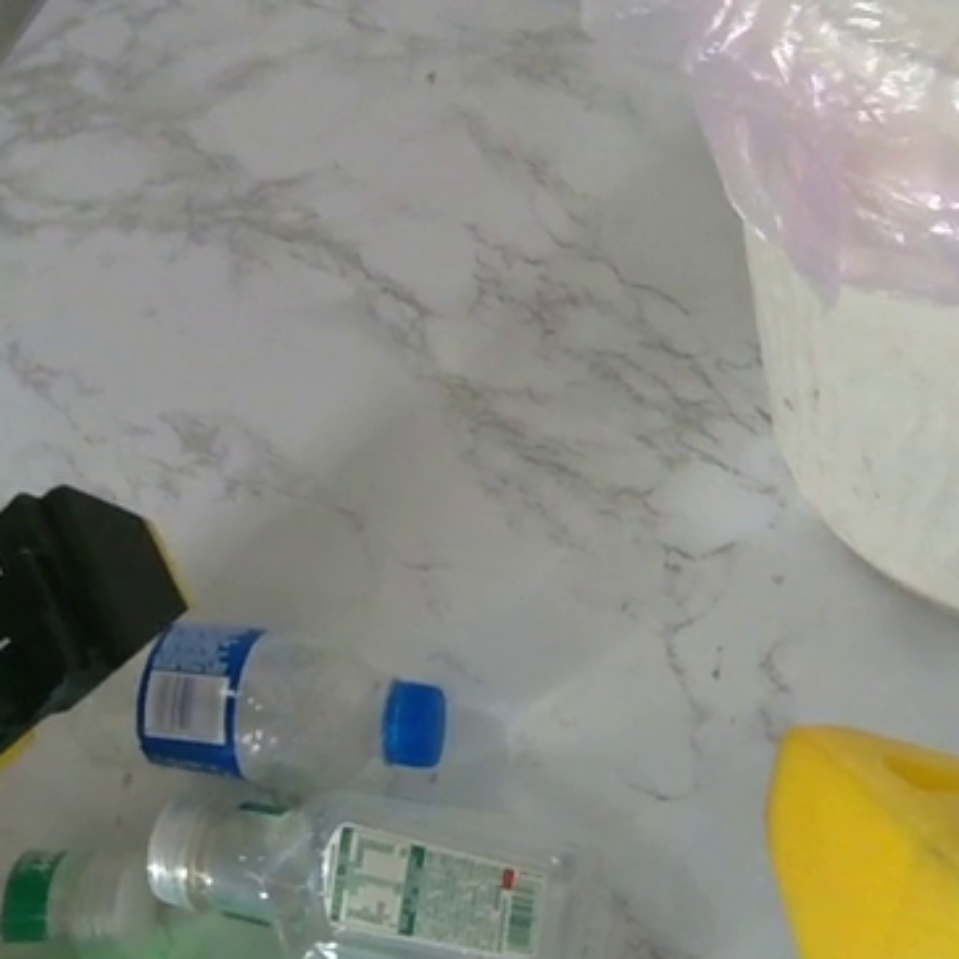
Does the blue-capped bottle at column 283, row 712 lie to the left of the gripper?

yes

Which sideways direction, as seen in the image, moves the gripper away from the blue cap at column 417, row 710?

left

